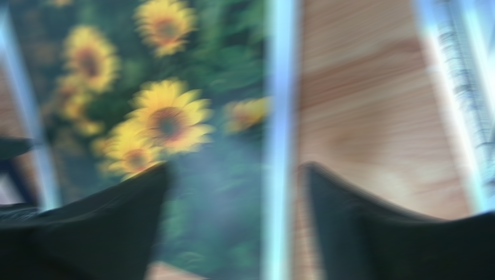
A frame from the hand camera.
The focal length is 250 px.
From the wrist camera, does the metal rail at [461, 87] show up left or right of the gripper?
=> right
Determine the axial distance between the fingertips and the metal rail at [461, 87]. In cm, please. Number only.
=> 1.9
